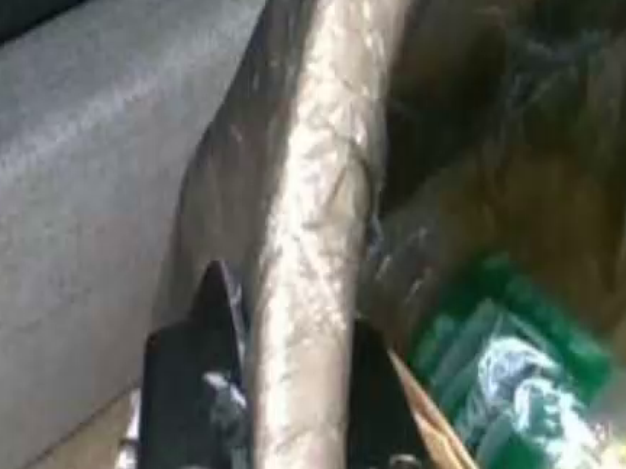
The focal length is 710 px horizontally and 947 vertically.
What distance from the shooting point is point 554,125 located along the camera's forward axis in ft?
0.78

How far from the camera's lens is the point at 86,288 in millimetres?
357

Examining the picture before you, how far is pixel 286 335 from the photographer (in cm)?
9.3

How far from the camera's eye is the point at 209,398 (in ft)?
0.34

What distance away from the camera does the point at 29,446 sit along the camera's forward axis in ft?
1.20

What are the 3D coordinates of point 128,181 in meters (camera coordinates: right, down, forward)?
(-0.094, -0.021, 0.346)

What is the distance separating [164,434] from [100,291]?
281mm

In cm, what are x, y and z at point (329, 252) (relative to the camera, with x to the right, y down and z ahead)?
(0.2, 0.2, 9.7)

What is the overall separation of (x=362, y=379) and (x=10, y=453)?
0.31 metres

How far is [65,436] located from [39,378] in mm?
35

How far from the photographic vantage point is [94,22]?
33.7 centimetres

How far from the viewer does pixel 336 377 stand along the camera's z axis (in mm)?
94

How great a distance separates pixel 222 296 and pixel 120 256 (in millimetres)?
260

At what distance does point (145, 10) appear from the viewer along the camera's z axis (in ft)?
1.14
